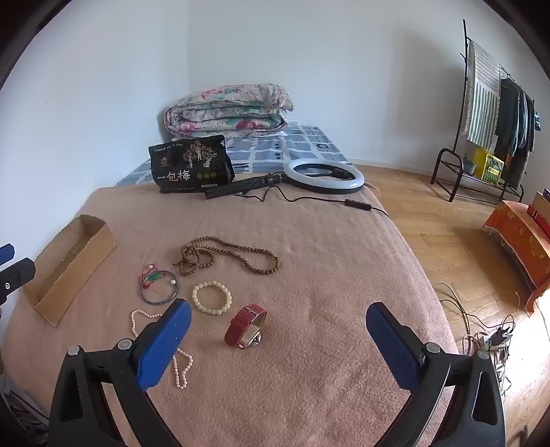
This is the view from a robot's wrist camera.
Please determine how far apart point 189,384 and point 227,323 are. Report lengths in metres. 0.104 m
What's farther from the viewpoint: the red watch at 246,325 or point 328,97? point 328,97
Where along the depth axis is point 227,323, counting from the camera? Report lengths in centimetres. 27.1 cm
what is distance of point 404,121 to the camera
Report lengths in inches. 51.2 in
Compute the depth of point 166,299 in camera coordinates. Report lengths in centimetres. 29.1 cm
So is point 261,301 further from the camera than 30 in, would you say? no
